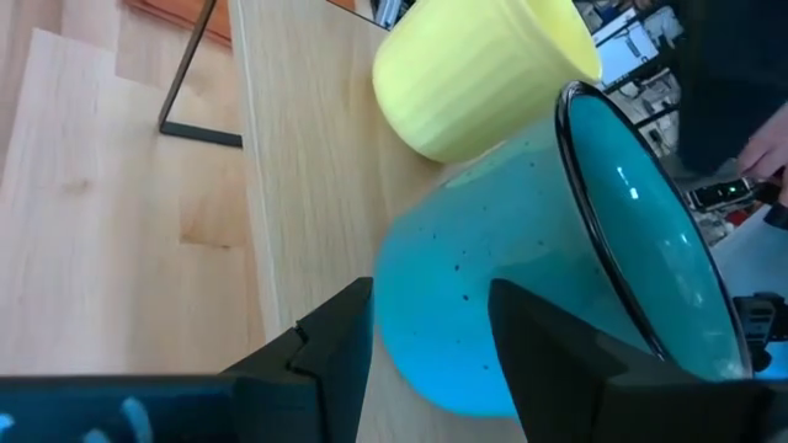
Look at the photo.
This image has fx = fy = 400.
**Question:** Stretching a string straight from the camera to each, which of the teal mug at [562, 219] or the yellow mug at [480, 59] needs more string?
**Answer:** The yellow mug

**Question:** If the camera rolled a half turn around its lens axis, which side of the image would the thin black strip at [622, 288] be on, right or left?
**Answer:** Left

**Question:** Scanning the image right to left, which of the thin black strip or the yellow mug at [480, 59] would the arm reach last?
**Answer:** The yellow mug

